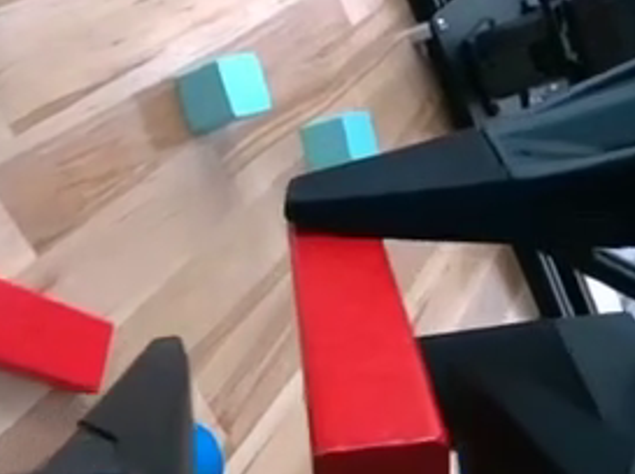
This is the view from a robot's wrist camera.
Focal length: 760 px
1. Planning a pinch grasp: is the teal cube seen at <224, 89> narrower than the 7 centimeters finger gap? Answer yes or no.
Yes.
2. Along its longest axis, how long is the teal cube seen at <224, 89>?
About 4.3 centimeters.
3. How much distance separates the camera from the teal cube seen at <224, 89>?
Maybe 35.2 centimeters.
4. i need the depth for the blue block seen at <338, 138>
Somewhere near 42.5 centimeters.
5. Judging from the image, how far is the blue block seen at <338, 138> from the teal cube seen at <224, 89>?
Best guess: 9.3 centimeters.
